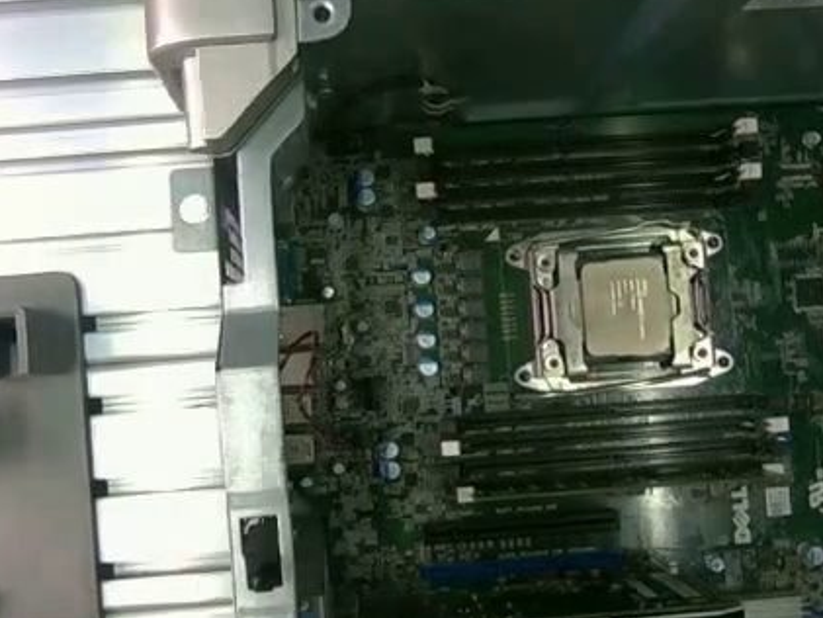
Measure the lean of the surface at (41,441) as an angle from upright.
approximately 87 degrees
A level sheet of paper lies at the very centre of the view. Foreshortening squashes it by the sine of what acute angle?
approximately 84 degrees
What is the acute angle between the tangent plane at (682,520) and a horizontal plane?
approximately 1 degree
